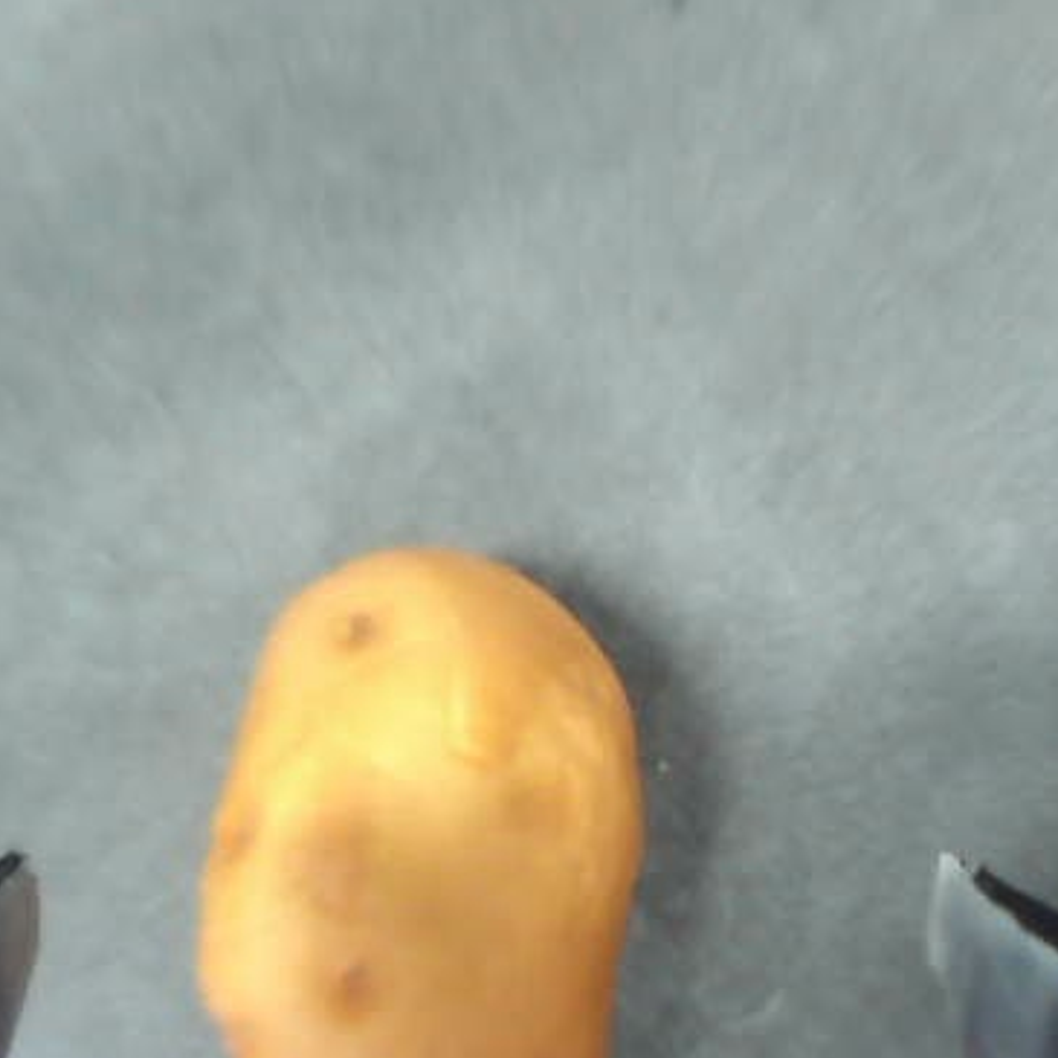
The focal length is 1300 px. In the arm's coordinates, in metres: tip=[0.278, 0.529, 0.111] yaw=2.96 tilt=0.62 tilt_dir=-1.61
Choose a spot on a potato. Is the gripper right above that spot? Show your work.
Potato: at (424, 873)
Where the gripper would land: (537, 905)
Offset right in the picture ≈ -0.015 m
Offset up in the picture ≈ 0.004 m
Picture right, in the arm's axes = (cos(yaw), sin(yaw)) = (cos(2.96), sin(2.96)) = (-0.984, 0.181)
Picture up, in the arm's axes = (-sin(yaw), cos(yaw)) = (-0.181, -0.984)
Move = offset right * picture right + offset up * picture up = -0.015 * (-0.984, 0.181) + 0.004 * (-0.181, -0.984) = (0.014, -0.007) m
Goal = tip + move = (0.278, 0.529) + (0.014, -0.007) = (0.292, 0.522) m
Distance to move = sqrt(0.014^2 + (-0.007)^2) = 0.016 m
Lined up (within 0.02 m)? 0.016 < 0.02, so yes
